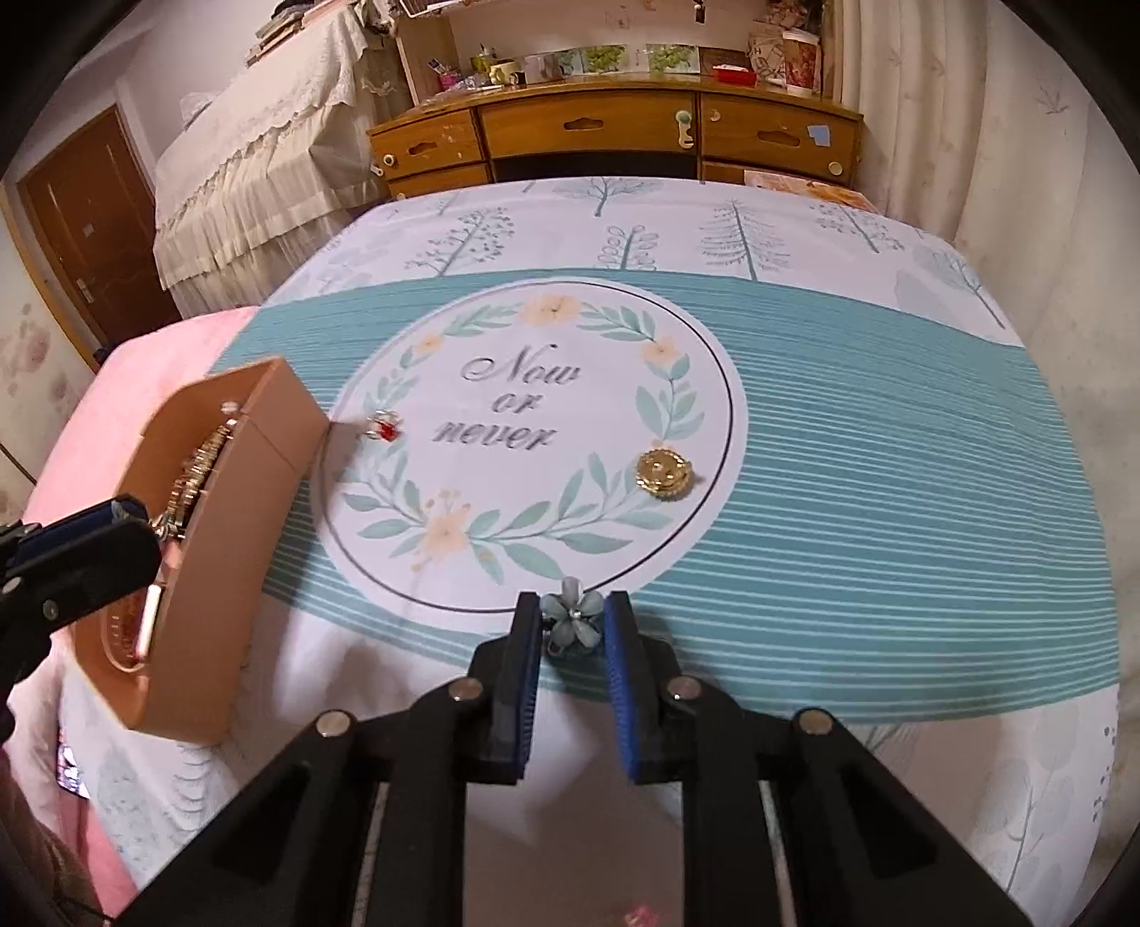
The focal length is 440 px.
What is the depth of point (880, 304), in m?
0.203
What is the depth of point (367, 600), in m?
0.146
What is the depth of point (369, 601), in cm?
14.6
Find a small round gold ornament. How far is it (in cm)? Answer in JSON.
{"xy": [662, 471], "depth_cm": 15.5}
